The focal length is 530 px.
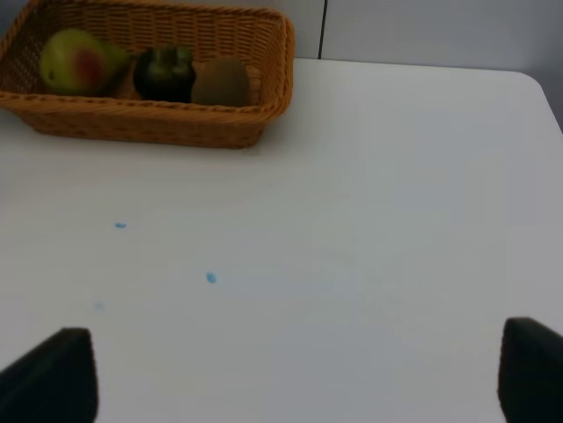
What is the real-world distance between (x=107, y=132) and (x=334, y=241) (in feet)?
0.883

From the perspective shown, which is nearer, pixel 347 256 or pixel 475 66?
pixel 347 256

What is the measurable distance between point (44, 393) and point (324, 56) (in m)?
0.674

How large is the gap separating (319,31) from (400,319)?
403 millimetres

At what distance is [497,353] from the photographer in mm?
433

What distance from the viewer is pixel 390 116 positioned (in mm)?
648

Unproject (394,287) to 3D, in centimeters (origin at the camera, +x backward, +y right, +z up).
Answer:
(-47.4, 10.2, -6.4)

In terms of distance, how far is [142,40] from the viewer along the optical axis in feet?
2.161

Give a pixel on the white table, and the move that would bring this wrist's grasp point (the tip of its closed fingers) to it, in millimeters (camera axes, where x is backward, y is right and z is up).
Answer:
(352,221), offset (-407, 68, 25)

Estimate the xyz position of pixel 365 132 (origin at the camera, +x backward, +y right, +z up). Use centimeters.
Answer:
(-62.5, 10.1, 9.8)

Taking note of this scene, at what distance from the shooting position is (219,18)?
63.8 centimetres

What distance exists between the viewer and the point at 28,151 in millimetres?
575

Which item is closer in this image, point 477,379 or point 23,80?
point 477,379

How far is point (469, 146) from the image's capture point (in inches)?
24.21

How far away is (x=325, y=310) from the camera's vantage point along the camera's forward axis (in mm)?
454

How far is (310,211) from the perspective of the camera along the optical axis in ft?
1.752

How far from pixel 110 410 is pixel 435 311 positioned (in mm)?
272
